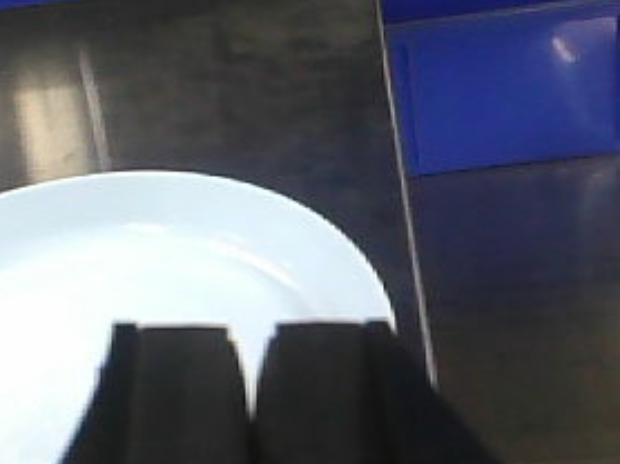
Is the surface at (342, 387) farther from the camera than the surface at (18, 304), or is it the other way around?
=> the surface at (18, 304)
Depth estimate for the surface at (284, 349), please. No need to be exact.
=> 4 inches
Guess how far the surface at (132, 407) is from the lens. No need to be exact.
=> 4 inches
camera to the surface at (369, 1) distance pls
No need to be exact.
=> 19 inches
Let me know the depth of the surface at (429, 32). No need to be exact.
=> 41 inches
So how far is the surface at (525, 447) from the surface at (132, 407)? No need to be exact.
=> 30 inches
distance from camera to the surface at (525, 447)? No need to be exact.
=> 33 inches
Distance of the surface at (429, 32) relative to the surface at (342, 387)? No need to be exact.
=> 38 inches
